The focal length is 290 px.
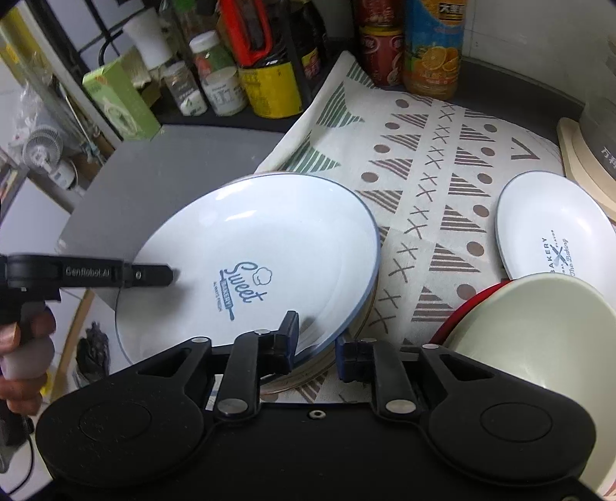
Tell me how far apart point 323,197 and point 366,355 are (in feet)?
0.44

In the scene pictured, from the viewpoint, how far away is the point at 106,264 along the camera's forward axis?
0.493 feet

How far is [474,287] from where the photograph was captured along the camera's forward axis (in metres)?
0.23

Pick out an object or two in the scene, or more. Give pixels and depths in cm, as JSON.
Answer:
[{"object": "patterned cloth", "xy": [423, 181], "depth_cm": 28.4}, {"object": "large white plate", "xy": [246, 262], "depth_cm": 21.3}]

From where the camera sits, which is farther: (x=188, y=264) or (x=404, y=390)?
(x=188, y=264)

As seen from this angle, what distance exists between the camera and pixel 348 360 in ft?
0.31

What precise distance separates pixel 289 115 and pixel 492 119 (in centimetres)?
27.6

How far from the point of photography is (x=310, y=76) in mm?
293

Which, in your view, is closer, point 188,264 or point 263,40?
point 188,264

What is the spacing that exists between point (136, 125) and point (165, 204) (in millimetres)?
199

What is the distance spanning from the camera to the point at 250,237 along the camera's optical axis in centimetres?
22.1

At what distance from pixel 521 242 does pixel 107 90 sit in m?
0.61

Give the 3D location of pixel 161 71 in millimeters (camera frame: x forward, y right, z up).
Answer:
(344, -251, 297)

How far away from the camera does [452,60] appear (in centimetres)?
27.9

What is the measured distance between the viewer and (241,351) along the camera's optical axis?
0.08 m

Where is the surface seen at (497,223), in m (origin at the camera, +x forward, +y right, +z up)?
(0.216, 0.160, 0.028)

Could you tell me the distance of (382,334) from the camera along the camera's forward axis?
0.23 metres

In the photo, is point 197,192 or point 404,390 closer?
point 404,390
